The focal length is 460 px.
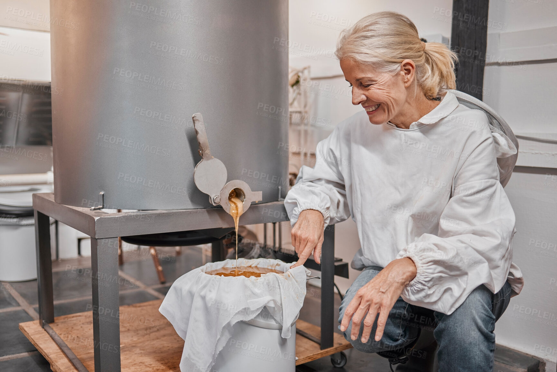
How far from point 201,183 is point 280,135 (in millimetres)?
416

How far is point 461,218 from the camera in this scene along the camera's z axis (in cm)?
122

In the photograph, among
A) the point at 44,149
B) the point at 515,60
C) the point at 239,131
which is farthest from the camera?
the point at 44,149

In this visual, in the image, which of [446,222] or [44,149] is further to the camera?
[44,149]

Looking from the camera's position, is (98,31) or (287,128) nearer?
(98,31)

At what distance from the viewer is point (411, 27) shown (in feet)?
4.48

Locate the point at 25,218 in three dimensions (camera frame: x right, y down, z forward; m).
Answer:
(-1.62, 0.21, 2.96)

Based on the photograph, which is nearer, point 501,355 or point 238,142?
point 238,142

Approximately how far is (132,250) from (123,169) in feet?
8.81

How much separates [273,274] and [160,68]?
2.27 feet

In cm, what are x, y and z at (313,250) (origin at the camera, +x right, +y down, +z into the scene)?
(11, 20, 142)

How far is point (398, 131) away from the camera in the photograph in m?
1.43

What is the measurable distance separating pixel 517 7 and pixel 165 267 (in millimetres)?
2693

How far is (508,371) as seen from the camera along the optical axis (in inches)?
68.5

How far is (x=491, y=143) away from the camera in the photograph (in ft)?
4.29

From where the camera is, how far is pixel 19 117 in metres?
3.37

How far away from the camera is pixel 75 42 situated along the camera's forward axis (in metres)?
1.42

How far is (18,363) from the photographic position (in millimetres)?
1844

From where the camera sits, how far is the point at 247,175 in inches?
61.3

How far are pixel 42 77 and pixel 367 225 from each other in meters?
3.04

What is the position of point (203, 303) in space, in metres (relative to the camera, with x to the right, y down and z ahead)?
(-0.21, 0.33, 1.28)

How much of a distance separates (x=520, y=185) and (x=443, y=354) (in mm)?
940

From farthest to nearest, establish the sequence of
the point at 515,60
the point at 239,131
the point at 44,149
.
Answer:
the point at 44,149
the point at 515,60
the point at 239,131
